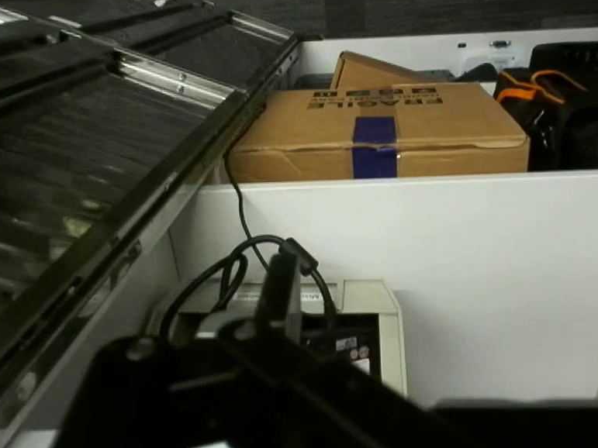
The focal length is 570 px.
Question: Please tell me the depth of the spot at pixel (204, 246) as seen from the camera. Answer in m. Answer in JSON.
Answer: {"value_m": 0.577}

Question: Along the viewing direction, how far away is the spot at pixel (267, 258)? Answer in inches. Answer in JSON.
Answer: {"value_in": 21.4}

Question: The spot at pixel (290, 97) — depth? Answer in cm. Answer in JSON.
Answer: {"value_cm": 90.1}

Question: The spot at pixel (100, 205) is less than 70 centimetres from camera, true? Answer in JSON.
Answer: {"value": true}

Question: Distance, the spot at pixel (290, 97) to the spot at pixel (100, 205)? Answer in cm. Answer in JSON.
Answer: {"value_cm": 53.7}

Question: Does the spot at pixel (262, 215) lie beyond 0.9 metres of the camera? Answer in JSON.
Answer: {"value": false}

